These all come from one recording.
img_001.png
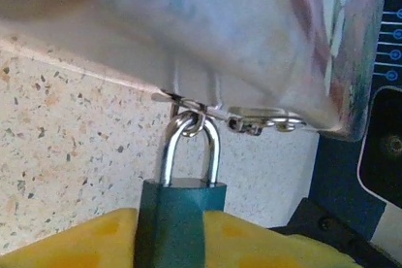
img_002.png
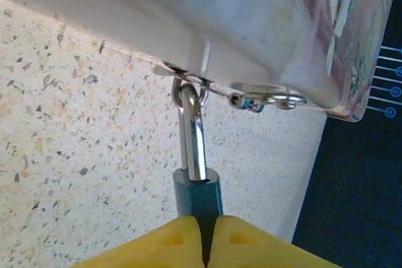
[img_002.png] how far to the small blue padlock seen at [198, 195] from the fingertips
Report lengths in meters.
Approximately 0.013 meters.
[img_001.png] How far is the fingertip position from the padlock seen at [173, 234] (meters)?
About 0.006 meters from the padlock seen at [173, 234].
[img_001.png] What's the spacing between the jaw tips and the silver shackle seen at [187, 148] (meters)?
0.125 meters in a straight line.
